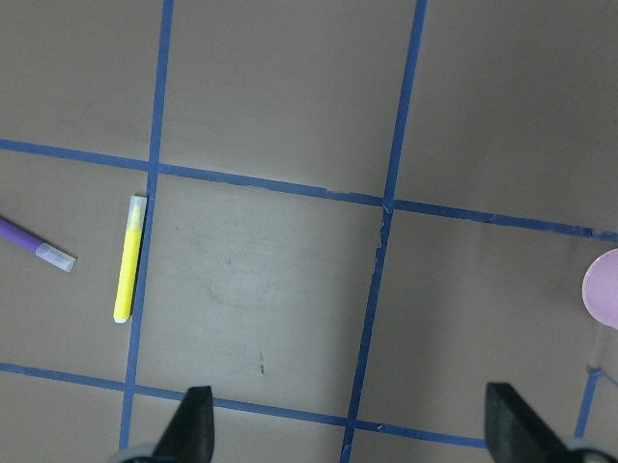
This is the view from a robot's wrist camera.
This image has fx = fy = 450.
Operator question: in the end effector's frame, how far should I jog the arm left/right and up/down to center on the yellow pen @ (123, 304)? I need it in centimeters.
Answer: 20.9 centimetres left, 5.0 centimetres down
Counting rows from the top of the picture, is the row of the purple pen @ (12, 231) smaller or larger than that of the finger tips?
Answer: smaller
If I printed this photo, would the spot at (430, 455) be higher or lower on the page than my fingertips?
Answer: lower
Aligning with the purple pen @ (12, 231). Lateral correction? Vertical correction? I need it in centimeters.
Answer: 32.1 centimetres left, 2.5 centimetres up
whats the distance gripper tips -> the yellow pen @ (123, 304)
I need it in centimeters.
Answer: 36.7 centimetres
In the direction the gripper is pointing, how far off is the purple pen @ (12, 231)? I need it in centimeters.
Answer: 29.8 centimetres
